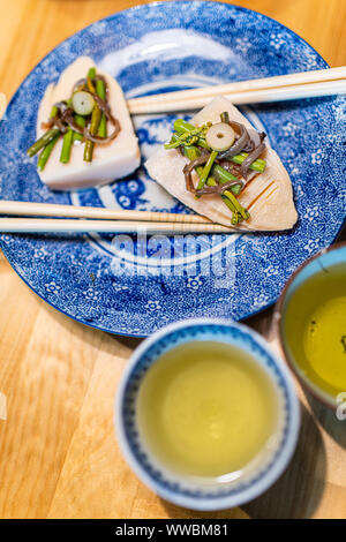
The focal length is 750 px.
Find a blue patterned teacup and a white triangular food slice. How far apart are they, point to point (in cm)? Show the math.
Blue patterned teacup: pixel (193, 484), depth ≈ 31.8 cm
White triangular food slice: pixel (254, 193), depth ≈ 39.0 cm
Offset in the image plane ≈ 13.5 cm
Depth offset = 39.0 − 31.8 = 7.2 cm
Total distance = √(offset in the image plane² + depth offset²) = √(13.5² + 7.2²) = 15.3 cm
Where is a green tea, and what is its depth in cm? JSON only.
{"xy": [207, 409], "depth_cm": 34.1}
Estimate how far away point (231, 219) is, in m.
0.39
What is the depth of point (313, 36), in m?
0.42
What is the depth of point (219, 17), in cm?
40.6
